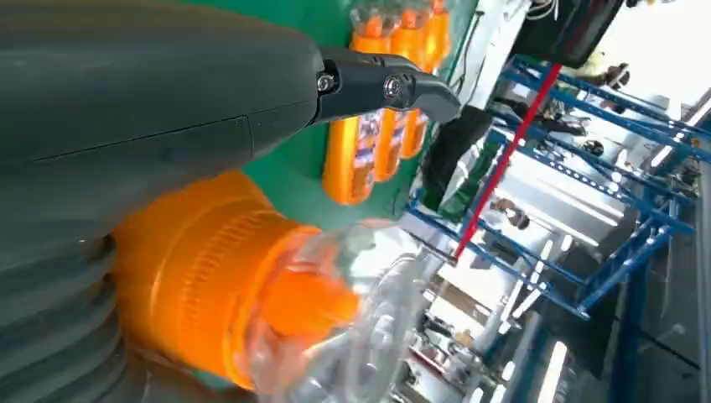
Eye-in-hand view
What's the camera's distance to pixel (371, 170)?
Answer:
About 58.7 centimetres.
